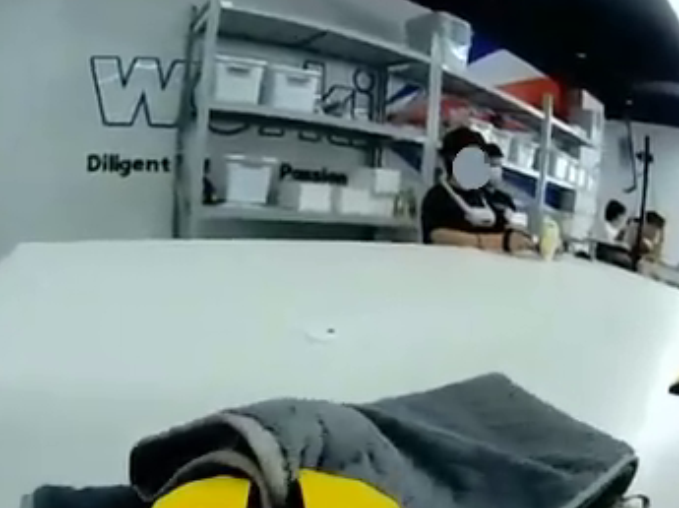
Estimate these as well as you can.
**Tell me the depth offset from pixel (494, 245) to pixel (99, 69). (Unit: m) Round it. Format: JSON**
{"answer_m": 0.6}

**7 m — is pixel (272, 197) closer than that to the camera? Format: JSON**
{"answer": true}

**Can you tell how far pixel (463, 211) is from the camera? (Unit: m) Round it. Format: JSON**
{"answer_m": 1.7}

**Say which is more distant from the camera: pixel (430, 146) or pixel (20, 479). Format: JSON**
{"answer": "pixel (430, 146)"}

**Let me check the distance from pixel (494, 245) to pixel (99, 69). (Unit: m) Round it. Format: JSON**
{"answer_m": 2.4}

**distance from pixel (20, 479) to pixel (148, 152)? (Unit: m) Round it. Format: JSON**
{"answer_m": 2.5}

**From where this photo was taken, how far away is pixel (148, 152)? (Unit: m) Round it. Format: JSON**
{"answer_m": 2.4}

**Pixel (430, 146) to pixel (272, 197), how far? (Unit: m) Round it. Format: JSON**
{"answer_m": 1.1}

